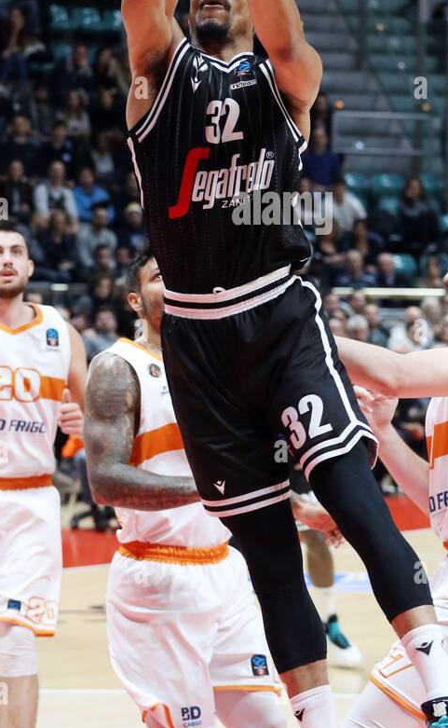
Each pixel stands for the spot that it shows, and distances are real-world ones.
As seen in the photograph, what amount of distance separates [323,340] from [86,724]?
413cm

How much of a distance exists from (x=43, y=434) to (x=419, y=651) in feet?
9.99

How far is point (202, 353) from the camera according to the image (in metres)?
4.56

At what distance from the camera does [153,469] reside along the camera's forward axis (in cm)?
614

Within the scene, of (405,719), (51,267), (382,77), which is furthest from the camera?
(382,77)

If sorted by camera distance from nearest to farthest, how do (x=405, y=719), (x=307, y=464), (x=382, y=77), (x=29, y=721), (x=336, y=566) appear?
1. (x=307, y=464)
2. (x=405, y=719)
3. (x=29, y=721)
4. (x=336, y=566)
5. (x=382, y=77)

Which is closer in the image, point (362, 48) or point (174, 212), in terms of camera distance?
point (174, 212)

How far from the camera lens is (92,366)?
6.26 metres

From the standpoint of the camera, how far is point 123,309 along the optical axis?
14.8m

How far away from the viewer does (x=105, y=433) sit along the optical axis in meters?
6.02

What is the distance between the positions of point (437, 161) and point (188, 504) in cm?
1374

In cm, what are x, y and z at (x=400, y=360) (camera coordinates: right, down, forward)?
(47, -1, 489)

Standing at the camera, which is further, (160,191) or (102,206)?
(102,206)

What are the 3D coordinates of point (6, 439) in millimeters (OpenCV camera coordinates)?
(-822, 285, 7039)

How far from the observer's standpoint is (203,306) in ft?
15.0

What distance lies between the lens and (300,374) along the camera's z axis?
444 centimetres

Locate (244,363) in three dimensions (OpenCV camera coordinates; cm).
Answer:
(5, 0, 451)

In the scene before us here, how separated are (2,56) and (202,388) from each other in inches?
506

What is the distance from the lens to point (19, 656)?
6.67m

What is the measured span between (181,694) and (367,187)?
42.9ft

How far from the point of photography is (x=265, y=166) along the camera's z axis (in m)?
4.55

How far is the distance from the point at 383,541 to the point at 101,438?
190cm

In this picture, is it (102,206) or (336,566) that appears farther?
(102,206)
